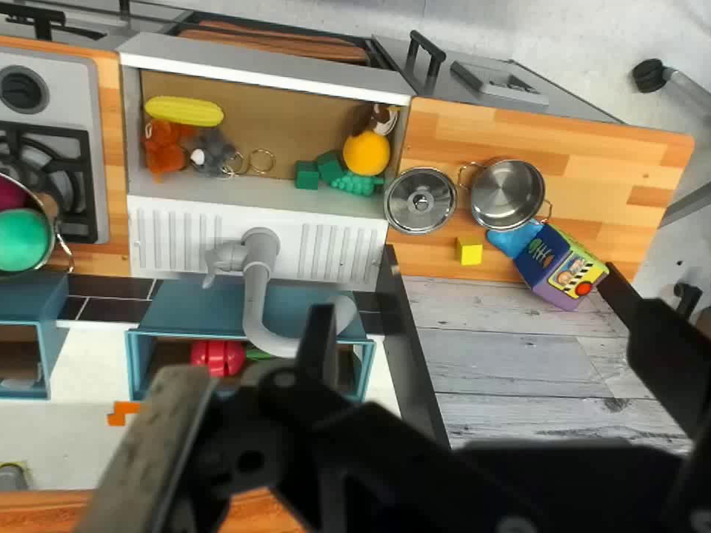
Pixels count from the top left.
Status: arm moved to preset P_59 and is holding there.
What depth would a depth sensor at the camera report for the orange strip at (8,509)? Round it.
Roughly 0.37 m.
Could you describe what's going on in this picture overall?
A toy kitchen with wood-patterned counters, a stove, a sink with a grey faucet and blue shelves is seen from a robot's or gripper's camera. Toys, a small metal pot and a lid are scattered over it. Dark gripper parts fill much of the lower foreground.
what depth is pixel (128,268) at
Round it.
Roughly 0.70 m.
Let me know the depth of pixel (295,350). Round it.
Roughly 0.53 m.
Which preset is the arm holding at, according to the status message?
The arm is holding at preset P_59.
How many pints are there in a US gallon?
Eight pints.
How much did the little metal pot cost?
The photo can't tell.
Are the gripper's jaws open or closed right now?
The jaws appear to be open.
